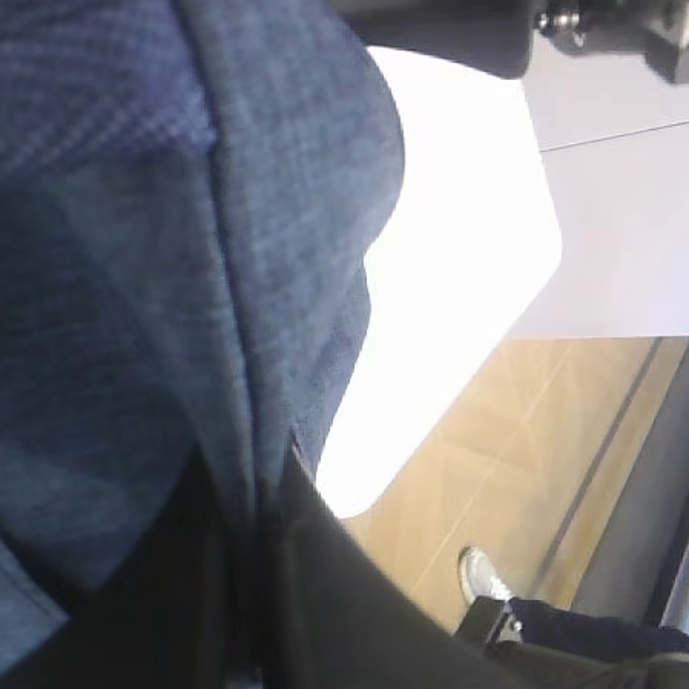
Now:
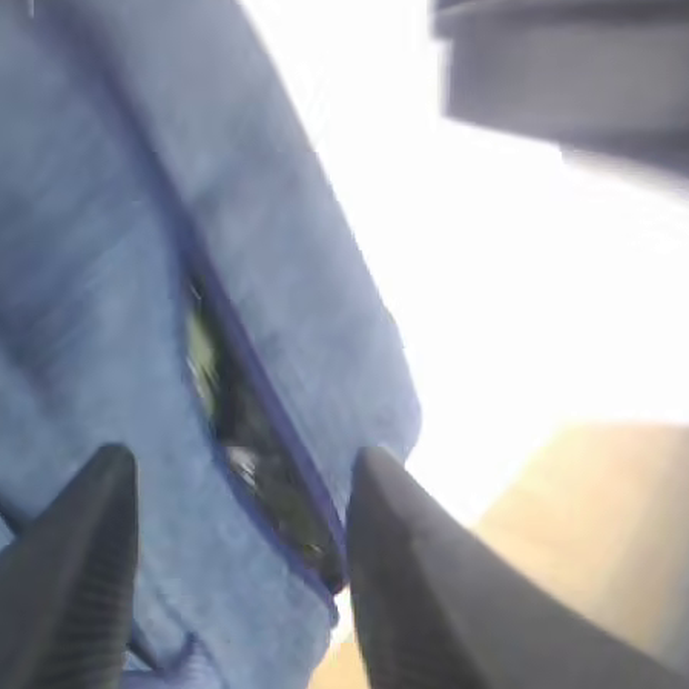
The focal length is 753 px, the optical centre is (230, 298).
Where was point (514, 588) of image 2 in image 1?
on the gripper
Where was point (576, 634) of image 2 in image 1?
on the gripper
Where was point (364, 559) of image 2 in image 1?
on the gripper
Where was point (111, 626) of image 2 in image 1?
on the gripper
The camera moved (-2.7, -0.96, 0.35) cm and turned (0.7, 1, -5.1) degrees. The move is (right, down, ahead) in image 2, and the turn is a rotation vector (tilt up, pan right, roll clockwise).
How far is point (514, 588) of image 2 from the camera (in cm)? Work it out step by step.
Match in image 1: it moves with the camera, so can't triangulate
Depth ≈ 7.8 cm
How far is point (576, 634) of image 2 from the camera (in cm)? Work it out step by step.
Match in image 1: it moves with the camera, so can't triangulate
Depth ≈ 7.0 cm
